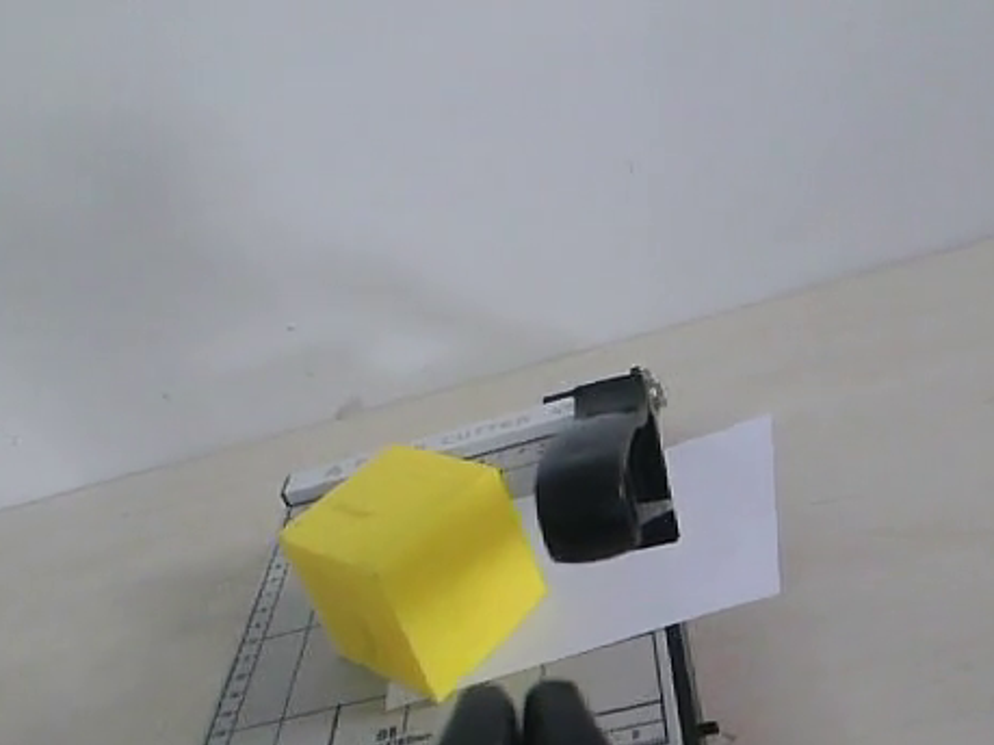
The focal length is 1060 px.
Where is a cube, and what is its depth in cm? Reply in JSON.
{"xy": [412, 557], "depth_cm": 35.4}
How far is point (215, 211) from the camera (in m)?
0.607
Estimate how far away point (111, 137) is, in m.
0.585
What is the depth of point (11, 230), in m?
0.619
